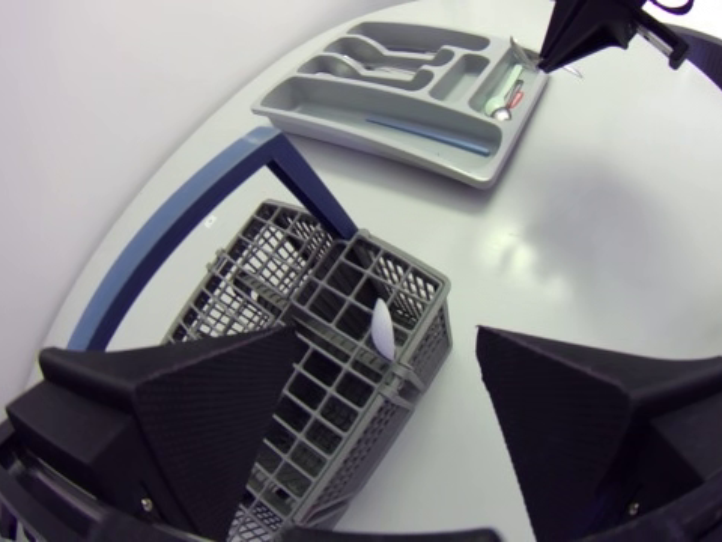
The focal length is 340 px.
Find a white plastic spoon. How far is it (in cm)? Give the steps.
Location: (382, 322)
Edges: (378, 298), (384, 357)
Span in pixels = √((384 - 378)² + (357 - 298)²) = 59 px
Real span ≈ 2.7 cm
Distance from the camera = focal length · real span / span in pixels = 340 · 2.7 / 59 = 15.6 cm
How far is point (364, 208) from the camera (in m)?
0.36
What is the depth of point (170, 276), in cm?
38.4
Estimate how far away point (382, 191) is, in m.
0.37
